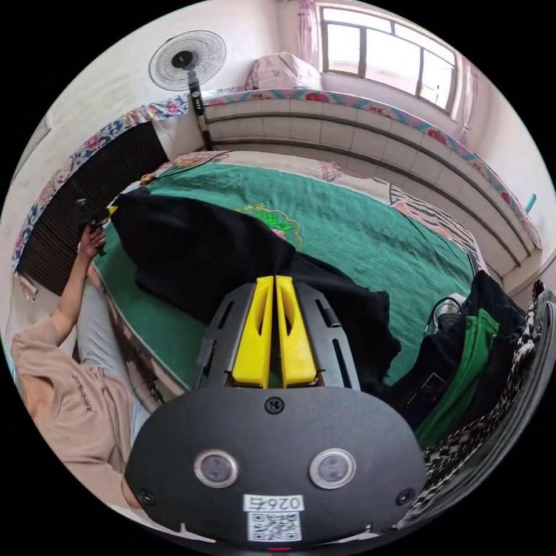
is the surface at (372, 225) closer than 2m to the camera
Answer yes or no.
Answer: yes
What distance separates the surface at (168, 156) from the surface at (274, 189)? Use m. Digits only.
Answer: 2.69
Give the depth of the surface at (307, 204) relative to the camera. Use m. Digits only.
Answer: 1.16
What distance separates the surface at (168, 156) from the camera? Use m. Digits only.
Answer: 2.06
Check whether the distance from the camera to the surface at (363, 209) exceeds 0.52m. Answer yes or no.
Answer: yes
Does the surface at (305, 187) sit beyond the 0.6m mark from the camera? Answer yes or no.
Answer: yes
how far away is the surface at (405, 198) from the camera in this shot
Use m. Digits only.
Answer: 1.25
